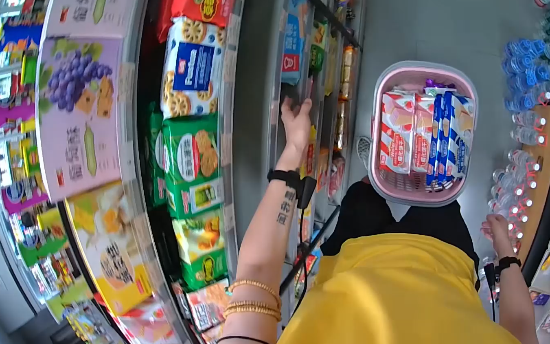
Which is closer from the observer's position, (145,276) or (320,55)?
(145,276)

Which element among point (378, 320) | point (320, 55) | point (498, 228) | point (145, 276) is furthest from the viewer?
point (320, 55)

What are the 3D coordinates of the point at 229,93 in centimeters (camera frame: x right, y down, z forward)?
(-8.4, -13.7, 42.6)

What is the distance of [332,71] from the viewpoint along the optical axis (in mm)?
961

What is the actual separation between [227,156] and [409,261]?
376mm

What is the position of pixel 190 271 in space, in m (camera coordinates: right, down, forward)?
(-0.173, 0.190, 0.447)

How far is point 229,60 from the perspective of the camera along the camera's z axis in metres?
0.402

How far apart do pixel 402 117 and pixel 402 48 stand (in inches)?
45.52

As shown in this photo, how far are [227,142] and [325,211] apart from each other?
0.887 m

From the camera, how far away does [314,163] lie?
931 mm

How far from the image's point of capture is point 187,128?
0.381 m

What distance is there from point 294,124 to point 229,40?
22.9 cm

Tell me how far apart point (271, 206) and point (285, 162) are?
0.098 meters

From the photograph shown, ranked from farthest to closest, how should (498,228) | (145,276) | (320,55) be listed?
1. (320,55)
2. (498,228)
3. (145,276)

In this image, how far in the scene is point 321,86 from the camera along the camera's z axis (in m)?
0.862

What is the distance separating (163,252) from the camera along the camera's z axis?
0.573 metres

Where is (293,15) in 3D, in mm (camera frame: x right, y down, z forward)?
(29, -414, 575)

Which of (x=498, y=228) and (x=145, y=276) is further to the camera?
(x=498, y=228)

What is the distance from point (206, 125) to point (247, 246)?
21.8 cm

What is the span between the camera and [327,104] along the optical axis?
101.8 cm

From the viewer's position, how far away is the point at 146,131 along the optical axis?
15.81 inches

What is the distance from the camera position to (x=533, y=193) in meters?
0.727
